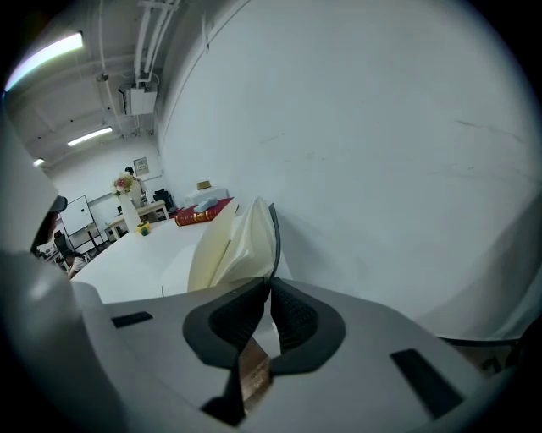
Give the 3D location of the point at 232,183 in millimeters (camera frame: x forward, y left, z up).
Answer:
(919, 281, 240)

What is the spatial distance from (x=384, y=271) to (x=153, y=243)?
96.0 cm

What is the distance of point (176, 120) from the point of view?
4.478 ft

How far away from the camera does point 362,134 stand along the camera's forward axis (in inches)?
12.83

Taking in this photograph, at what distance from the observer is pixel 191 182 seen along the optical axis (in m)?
1.600

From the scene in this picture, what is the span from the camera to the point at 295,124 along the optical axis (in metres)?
0.459

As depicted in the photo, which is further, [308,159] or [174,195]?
[174,195]

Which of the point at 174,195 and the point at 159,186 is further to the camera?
the point at 159,186

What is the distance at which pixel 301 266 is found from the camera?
75.4cm

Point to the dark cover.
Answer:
[278,241]

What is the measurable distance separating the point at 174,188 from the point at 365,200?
3677 mm

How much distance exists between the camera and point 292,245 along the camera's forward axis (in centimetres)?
74.0

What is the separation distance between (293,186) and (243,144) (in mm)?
408

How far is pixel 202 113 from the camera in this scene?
34.15 inches

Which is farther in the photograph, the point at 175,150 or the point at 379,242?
the point at 175,150

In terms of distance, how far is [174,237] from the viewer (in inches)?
16.84

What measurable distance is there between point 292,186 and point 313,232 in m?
0.248

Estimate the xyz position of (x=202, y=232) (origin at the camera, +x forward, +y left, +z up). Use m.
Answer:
(0.428, 0.242, -0.064)
